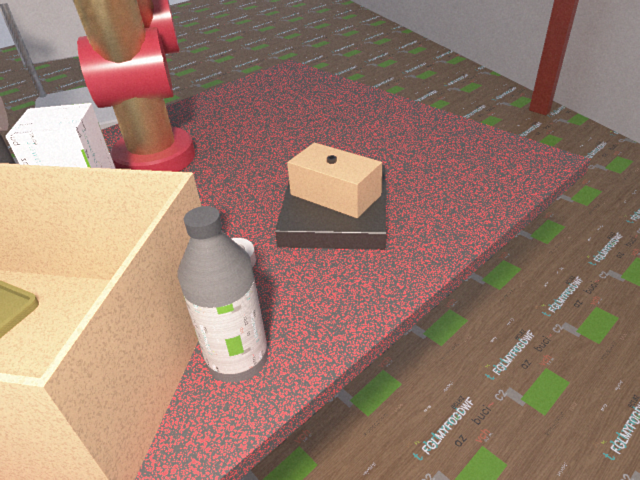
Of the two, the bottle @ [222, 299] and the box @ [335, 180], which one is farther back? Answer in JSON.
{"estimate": "box"}

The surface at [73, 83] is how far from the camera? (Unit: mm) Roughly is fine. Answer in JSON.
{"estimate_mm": 3427}

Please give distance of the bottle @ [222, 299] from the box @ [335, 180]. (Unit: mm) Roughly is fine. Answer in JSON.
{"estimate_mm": 276}

